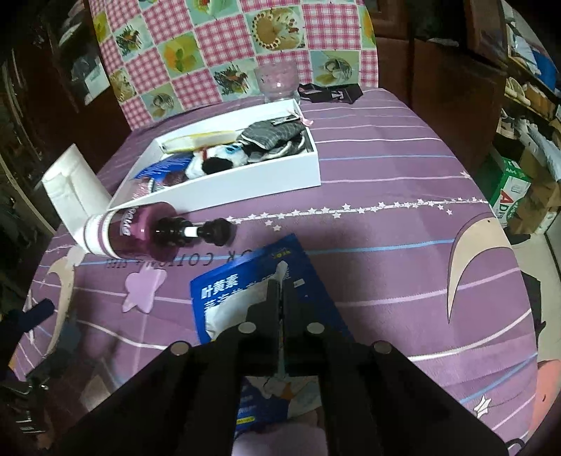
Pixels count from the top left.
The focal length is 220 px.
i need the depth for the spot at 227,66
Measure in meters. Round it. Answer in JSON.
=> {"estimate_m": 0.41}
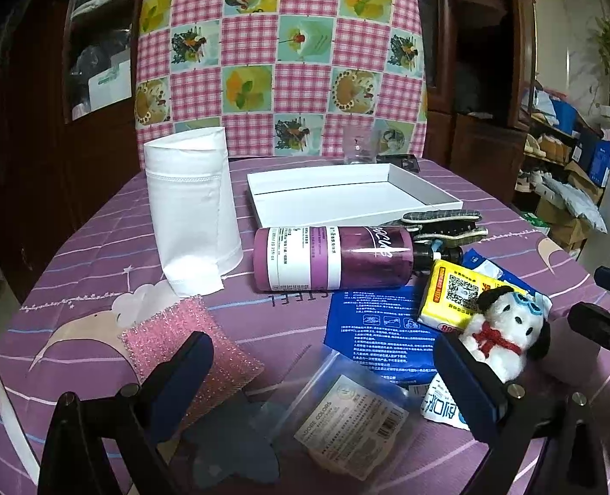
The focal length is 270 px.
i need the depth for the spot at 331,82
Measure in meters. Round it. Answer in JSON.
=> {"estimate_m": 0.52}
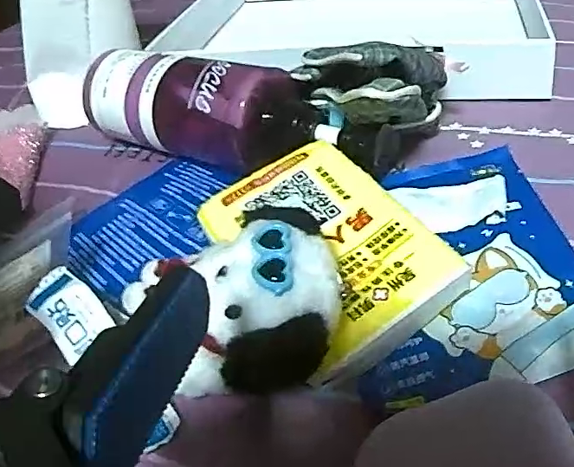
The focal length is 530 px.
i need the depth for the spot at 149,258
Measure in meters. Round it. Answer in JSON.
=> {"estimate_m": 0.24}
